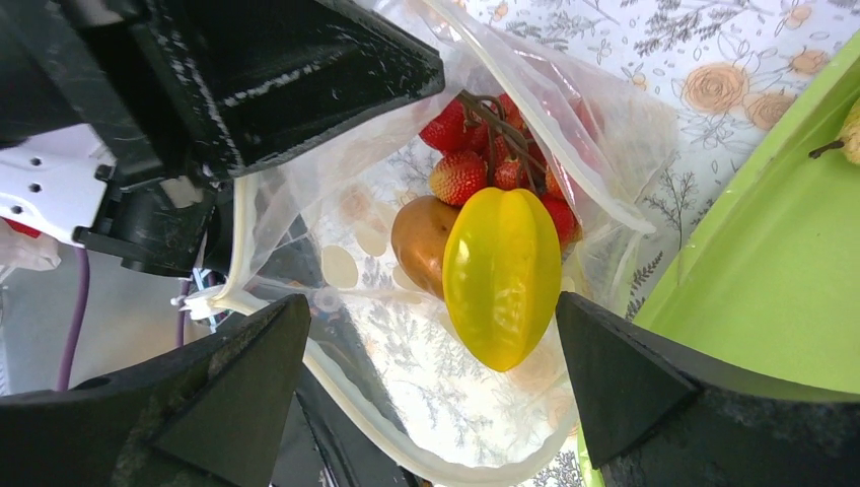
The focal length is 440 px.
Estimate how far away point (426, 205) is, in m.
0.28
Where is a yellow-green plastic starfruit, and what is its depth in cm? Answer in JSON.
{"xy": [501, 277], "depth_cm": 21.9}
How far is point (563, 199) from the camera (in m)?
0.26
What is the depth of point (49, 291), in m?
0.58
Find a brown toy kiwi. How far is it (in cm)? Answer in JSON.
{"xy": [418, 236], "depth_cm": 27.2}
